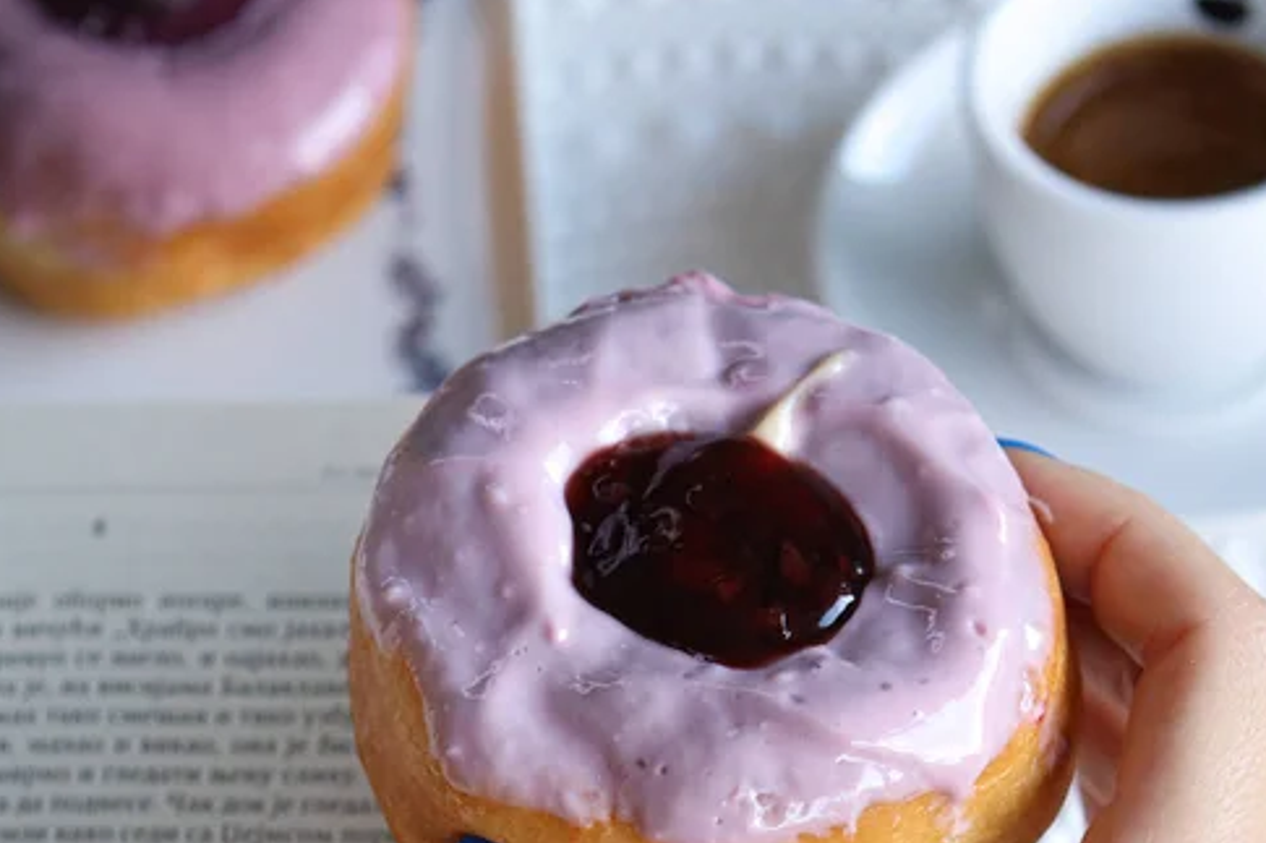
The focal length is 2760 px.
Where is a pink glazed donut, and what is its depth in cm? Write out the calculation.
Location: (716, 632)
Edge pixels: (387, 465), (1061, 799)
Size in pixels = √((1061 - 387)² + (799 - 465)²) = 752 px
True size ≈ 9.0 cm
Depth = focal length · true size / size in pixels = 2760 · 9.0 / 752 = 33.0 cm
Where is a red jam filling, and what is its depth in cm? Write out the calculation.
Location: (716, 546)
Edge pixels: (567, 502), (862, 588)
Size in pixels = √((862 - 567)² + (588 - 502)²) = 307 px
True size ≈ 3.7 cm
Depth = focal length · true size / size in pixels = 2760 · 3.7 / 307 = 33.3 cm
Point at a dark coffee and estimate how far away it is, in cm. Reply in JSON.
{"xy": [1175, 118], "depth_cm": 43.8}
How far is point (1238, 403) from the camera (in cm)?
44.5
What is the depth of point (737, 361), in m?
0.347
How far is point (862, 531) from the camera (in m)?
0.336
